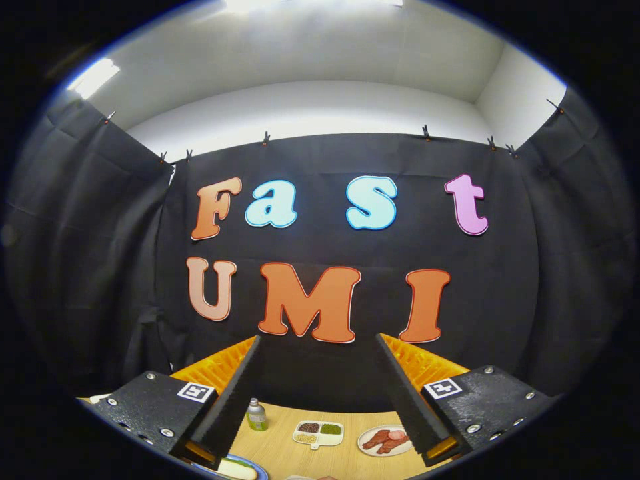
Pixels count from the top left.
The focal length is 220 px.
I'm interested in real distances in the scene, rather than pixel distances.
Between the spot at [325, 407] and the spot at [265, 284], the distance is 0.604 m.
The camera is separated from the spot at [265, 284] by 0.768 m.
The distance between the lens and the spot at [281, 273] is 0.761 m.
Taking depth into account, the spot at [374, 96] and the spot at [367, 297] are 1.731 m apart.
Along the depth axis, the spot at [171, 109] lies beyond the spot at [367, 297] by 1.138 m.
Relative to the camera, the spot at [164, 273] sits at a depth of 0.921 m.
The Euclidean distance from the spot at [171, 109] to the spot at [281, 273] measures 2.951 m.
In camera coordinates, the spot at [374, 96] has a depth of 1.370 m.
